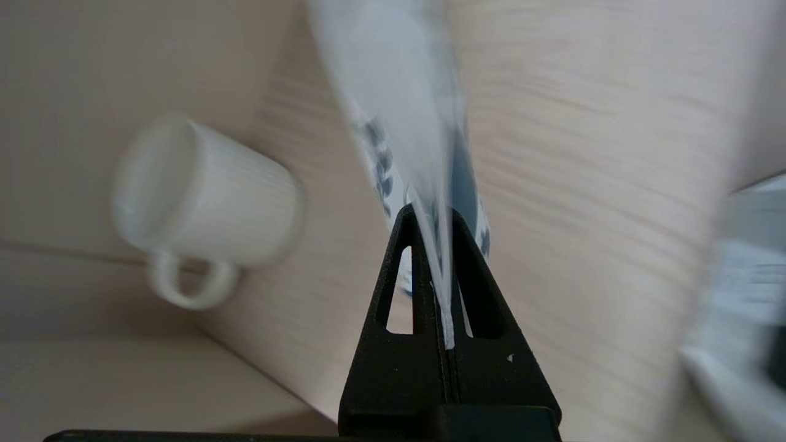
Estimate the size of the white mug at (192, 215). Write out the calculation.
Physical size: about 12.7 cm
Endpoints: (117, 177), (273, 257)
Size in pixels = sqrt((273 - 117)^2 + (257 - 177)^2) = 175 px
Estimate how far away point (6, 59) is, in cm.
24.1
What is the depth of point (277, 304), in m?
0.321
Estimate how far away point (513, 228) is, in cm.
23.7
